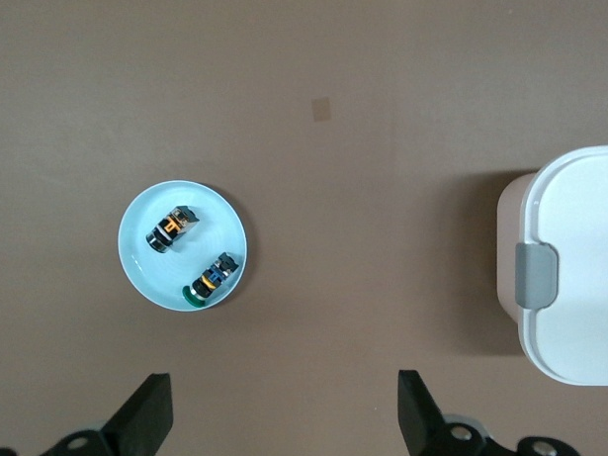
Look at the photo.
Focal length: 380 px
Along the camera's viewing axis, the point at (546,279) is 36.1 centimeters out.
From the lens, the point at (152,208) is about 54.8 centimeters away.
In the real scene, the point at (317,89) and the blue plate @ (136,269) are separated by 36.1 centimeters, point to point.
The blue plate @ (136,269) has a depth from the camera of 55.8 centimeters.
